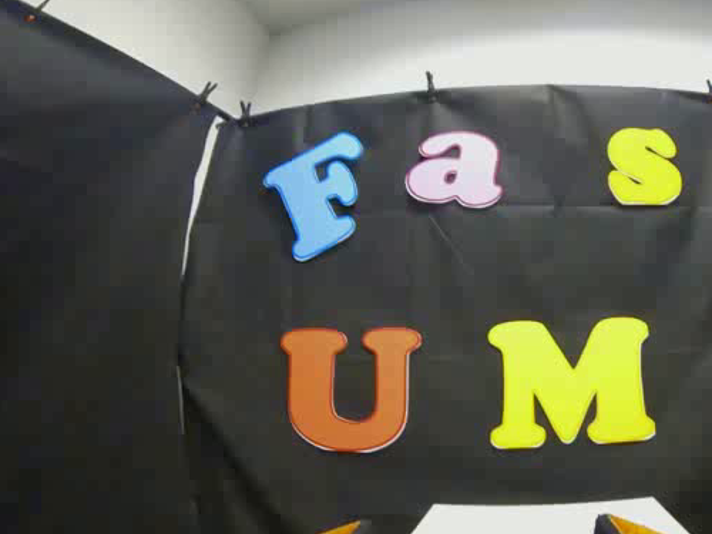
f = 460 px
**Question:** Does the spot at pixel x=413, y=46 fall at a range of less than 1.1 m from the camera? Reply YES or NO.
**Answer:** NO

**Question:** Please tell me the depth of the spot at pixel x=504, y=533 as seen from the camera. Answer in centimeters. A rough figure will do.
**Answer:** roughly 50 cm

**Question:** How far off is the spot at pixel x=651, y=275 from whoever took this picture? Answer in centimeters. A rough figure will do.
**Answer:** roughly 78 cm

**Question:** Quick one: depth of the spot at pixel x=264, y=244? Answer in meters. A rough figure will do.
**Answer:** roughly 1.08 m

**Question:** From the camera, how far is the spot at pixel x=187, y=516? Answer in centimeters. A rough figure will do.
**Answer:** roughly 82 cm

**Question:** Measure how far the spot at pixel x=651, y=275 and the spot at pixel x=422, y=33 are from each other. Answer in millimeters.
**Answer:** roughly 1319 mm

